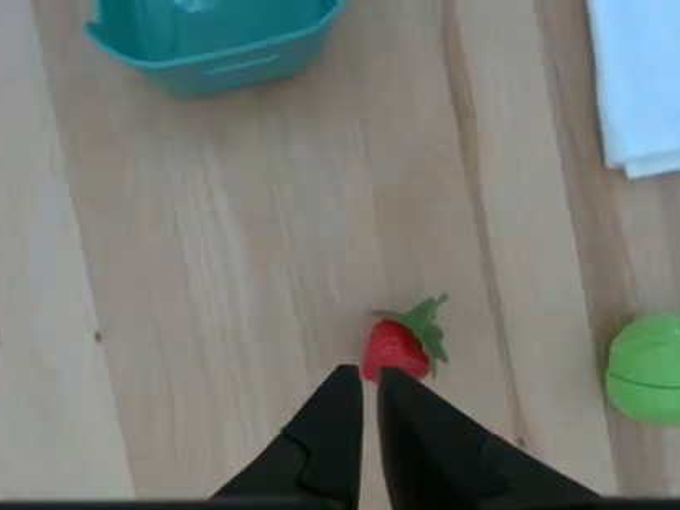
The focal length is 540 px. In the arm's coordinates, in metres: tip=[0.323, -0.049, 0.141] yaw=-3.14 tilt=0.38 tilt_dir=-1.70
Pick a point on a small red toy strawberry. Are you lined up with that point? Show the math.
Small red toy strawberry: at (405, 343)
Going straight down, the gripper lands at: (330, 349)
Offset right in the image ≈ 0.030 m
Offset up in the image ≈ 0.004 m
Image right, in the arm's axes = (cos(yaw), sin(yaw)) = (cos(-3.14), sin(-3.14)) = (-1.000, -0.002)
Image up, in the arm's axes = (-sin(yaw), cos(yaw)) = (0.002, -1.000)
Move = offset right · image right + offset up · image up = 0.030 · (-1.000, -0.002) + 0.004 · (0.002, -1.000) = (-0.030, -0.004) m
Target = tip + move = (0.323, -0.049) + (-0.030, -0.004) = (0.293, -0.053) m
Length of the move = √((-0.030)² + (-0.004)²) = 0.030 m
Lined up (within 0.02 m)? 0.030 ≥ 0.02, so no
